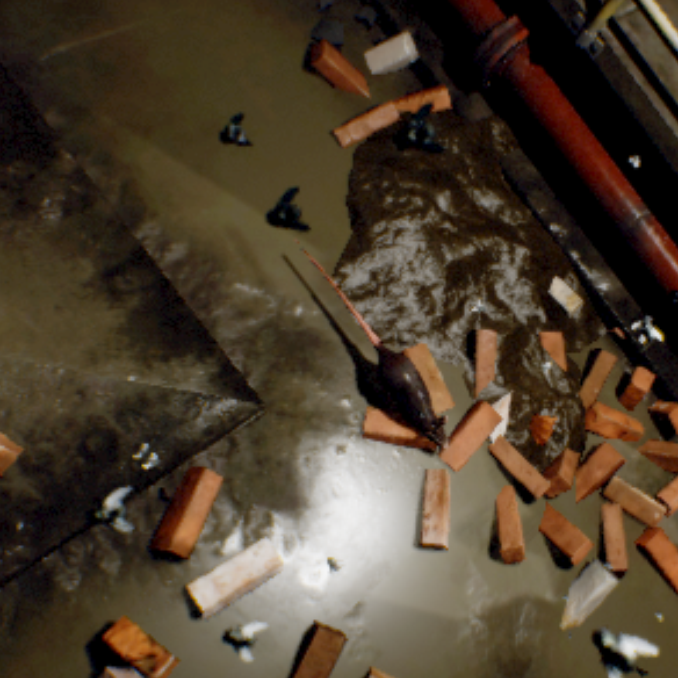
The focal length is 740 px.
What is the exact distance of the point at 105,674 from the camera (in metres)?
2.58

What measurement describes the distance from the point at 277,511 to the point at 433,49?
235 centimetres

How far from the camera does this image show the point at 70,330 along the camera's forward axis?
2851 millimetres

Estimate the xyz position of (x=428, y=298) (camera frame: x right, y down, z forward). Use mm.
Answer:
(418, -179, 3300)

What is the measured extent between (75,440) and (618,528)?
2.24 meters

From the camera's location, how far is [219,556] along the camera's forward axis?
9.37 feet

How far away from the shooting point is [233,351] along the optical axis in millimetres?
3118

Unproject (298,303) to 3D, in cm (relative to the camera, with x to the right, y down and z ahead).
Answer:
(-14, -15, 325)

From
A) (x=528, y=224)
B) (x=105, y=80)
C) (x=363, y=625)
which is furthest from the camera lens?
(x=528, y=224)

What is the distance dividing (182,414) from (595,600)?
188 cm

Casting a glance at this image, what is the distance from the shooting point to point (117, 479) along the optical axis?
108 inches

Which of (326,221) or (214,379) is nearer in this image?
(214,379)

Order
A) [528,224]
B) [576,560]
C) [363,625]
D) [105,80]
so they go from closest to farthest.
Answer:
[363,625], [576,560], [105,80], [528,224]

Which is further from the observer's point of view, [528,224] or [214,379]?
[528,224]

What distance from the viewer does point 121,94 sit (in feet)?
11.0

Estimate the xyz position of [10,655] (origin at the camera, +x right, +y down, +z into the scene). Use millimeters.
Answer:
(-1015, 1022, 2624)

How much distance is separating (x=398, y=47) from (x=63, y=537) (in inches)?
103

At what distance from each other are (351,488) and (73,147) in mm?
1745

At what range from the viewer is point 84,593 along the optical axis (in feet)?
8.94

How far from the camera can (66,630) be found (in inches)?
105

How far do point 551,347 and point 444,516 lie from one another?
0.98 m

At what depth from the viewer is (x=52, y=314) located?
9.36 ft
